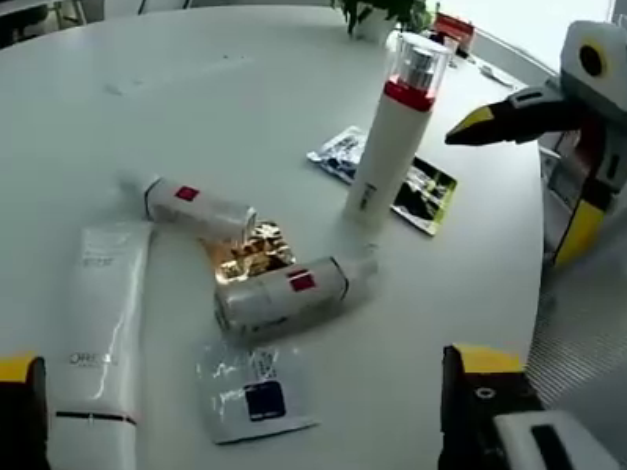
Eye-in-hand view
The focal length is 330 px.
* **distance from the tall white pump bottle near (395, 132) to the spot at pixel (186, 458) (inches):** 9.9
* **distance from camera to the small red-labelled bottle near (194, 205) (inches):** 8.9
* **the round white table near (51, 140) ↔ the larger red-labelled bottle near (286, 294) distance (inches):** 12.7
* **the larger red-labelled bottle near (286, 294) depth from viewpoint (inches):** 7.8
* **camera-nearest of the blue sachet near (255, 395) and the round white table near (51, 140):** blue sachet
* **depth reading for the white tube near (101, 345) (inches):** 5.6
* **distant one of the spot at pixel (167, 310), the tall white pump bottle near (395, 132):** tall white pump bottle near (395, 132)
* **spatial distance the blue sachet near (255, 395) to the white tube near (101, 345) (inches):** 3.6
